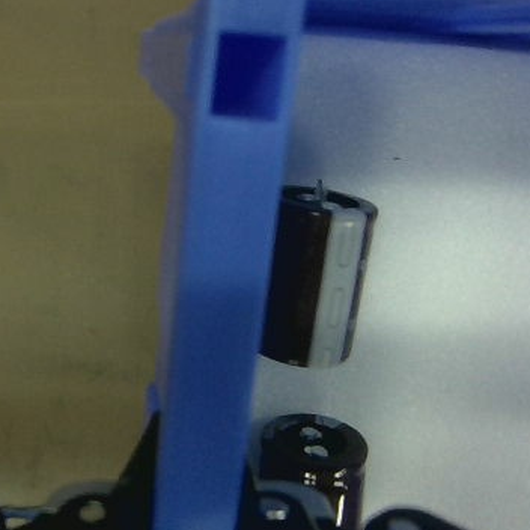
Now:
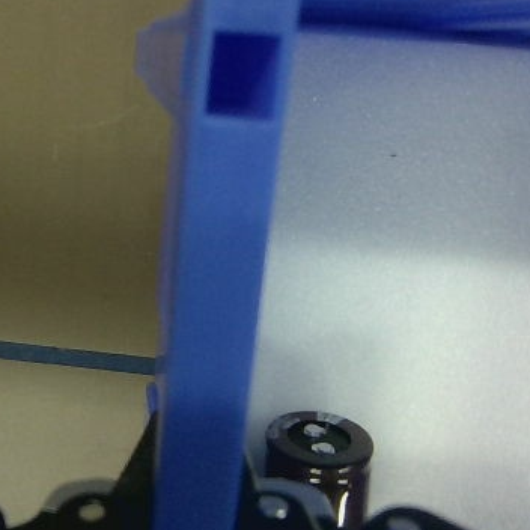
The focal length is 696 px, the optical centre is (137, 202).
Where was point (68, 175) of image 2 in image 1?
out of view
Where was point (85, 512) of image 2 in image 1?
on the gripper
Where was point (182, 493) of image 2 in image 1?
moved
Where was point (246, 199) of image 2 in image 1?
moved
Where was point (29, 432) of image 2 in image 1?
out of view
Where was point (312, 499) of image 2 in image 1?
on the gripper
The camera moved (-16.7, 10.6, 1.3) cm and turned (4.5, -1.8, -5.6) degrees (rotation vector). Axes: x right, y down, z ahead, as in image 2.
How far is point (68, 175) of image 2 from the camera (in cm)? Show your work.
Match in image 1: out of view, so can't triangulate
Depth by eye ≈ 34.8 cm
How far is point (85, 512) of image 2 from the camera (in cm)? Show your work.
Match in image 1: it moves with the camera, so can't triangulate
Depth by eye ≈ 11.6 cm
